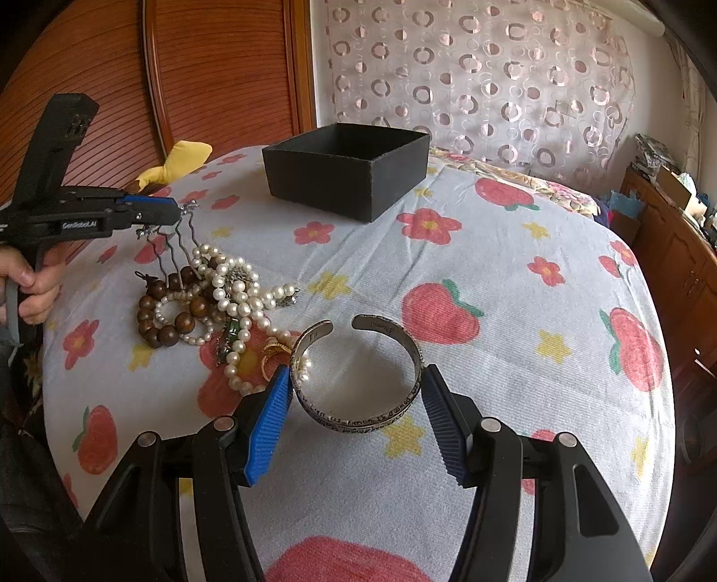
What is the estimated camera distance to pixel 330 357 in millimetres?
141

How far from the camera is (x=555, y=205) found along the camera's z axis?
0.264 m

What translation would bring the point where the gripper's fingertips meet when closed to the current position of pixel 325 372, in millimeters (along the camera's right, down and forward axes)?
(-17, -1, 6)

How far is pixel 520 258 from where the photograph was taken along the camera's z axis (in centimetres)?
19.2

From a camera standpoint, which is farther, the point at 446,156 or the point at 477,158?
the point at 477,158

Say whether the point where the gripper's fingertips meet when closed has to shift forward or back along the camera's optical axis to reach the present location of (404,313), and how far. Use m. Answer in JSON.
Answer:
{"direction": "forward", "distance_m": 0.029}

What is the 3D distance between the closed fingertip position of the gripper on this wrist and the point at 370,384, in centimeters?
0.6

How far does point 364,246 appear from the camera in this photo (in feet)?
0.668

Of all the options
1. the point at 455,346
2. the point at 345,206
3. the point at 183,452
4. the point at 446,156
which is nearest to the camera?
the point at 183,452

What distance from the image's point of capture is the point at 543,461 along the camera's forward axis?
0.057m

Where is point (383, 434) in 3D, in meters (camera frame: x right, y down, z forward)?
(0.012, 0.059, 0.112)

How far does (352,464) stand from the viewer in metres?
0.103

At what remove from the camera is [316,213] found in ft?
0.793

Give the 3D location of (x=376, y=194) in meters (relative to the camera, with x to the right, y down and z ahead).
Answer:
(0.015, -0.085, 0.207)

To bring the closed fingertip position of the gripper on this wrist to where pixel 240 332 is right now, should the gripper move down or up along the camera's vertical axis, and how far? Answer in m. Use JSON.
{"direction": "up", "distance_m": 0.019}

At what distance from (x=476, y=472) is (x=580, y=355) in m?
0.130

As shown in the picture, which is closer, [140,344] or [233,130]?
[140,344]

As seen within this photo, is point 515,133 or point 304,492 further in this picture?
point 515,133

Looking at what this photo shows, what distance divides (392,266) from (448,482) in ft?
0.454

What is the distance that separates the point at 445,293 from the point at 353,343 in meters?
0.068

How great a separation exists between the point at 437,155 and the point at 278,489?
4.519 ft

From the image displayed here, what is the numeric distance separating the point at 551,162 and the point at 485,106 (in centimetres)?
60.3

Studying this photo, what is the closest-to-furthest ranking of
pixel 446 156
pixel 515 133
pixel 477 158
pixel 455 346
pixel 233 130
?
pixel 455 346 < pixel 233 130 < pixel 446 156 < pixel 515 133 < pixel 477 158

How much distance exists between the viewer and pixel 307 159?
20.9 centimetres

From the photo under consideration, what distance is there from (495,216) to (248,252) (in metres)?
0.228

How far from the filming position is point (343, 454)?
10.6cm

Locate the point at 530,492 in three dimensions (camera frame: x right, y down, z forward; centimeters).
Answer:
(7.9, 8.7, 8.4)
